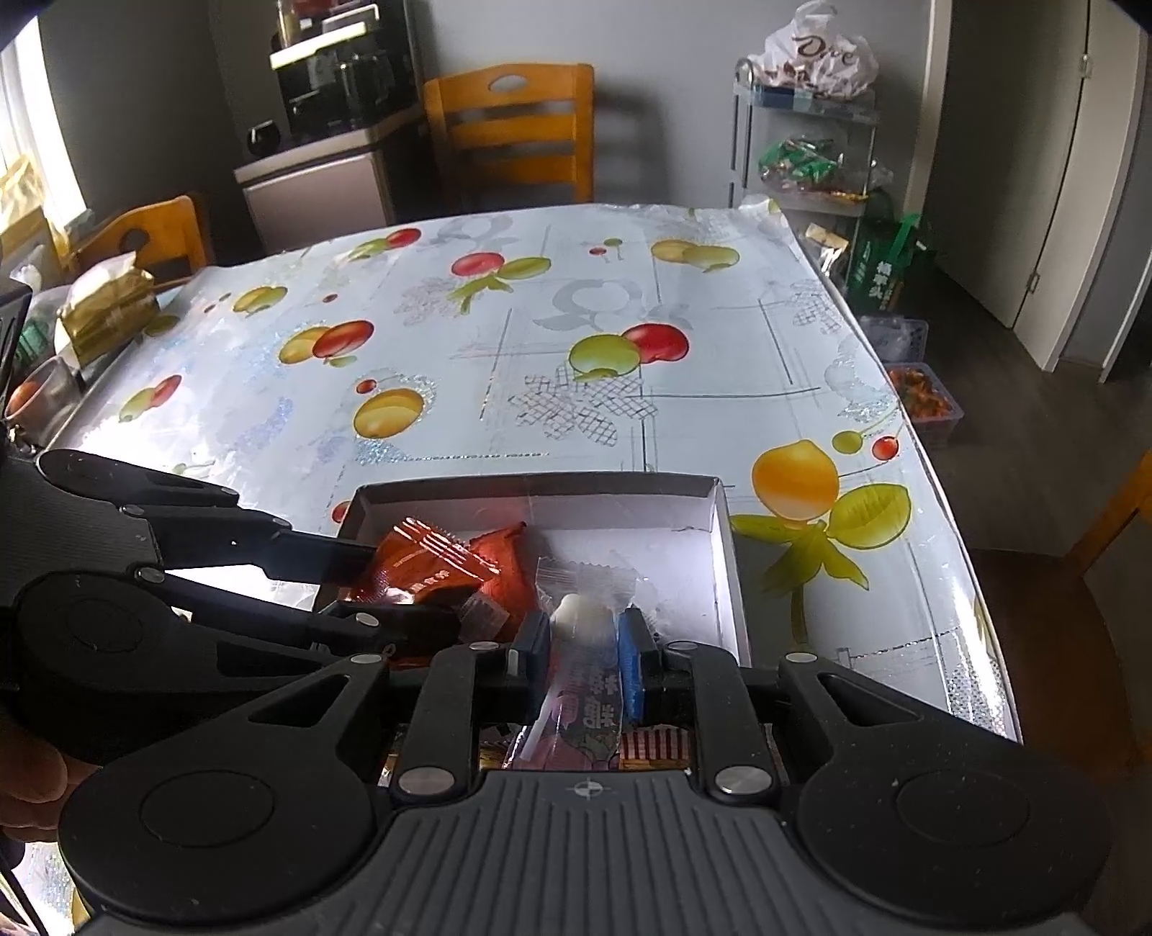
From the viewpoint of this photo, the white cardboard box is 284 mm away.
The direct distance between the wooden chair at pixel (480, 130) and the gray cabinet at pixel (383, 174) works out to 294 mm.
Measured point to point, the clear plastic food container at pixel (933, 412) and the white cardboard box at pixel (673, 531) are 1337 mm apart.
